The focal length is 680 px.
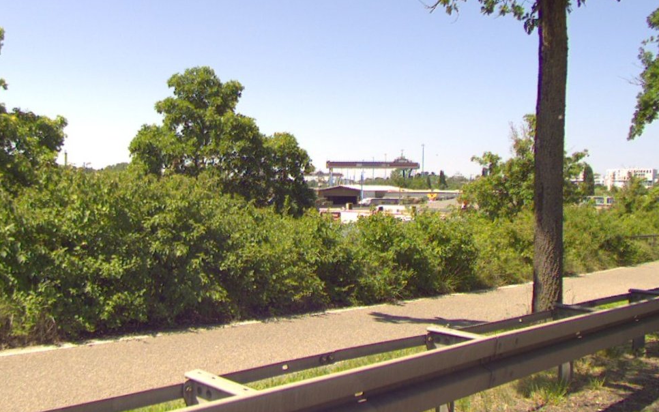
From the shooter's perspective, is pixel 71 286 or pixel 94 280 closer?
pixel 71 286

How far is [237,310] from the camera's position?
7915mm

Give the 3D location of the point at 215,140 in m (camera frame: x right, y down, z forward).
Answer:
(-2.63, -1.45, 15.51)

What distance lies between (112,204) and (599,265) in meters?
14.9

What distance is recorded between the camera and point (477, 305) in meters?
10.5

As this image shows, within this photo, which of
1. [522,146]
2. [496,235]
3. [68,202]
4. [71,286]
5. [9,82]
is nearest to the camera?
[71,286]

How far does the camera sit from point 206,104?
54.4ft

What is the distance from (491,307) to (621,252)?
1213 cm

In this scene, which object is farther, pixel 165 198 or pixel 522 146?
pixel 522 146

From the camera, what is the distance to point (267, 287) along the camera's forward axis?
8.39 m

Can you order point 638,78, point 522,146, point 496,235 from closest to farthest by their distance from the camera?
1. point 496,235
2. point 638,78
3. point 522,146

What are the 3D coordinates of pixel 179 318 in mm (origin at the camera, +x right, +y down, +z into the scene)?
(-1660, 1201, 7319)

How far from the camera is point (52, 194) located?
6905mm

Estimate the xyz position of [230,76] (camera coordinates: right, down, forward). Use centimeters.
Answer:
(-246, -309, 1674)

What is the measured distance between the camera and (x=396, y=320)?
861 cm

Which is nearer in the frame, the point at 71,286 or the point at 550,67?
the point at 71,286

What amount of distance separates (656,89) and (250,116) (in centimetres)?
901

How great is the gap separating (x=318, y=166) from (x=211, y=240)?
910cm

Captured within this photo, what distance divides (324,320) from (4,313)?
148 inches

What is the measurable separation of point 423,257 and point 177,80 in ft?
26.0

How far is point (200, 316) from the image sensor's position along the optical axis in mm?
7507

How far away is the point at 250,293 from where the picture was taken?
8.37 metres

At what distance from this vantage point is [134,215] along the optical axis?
7.23m
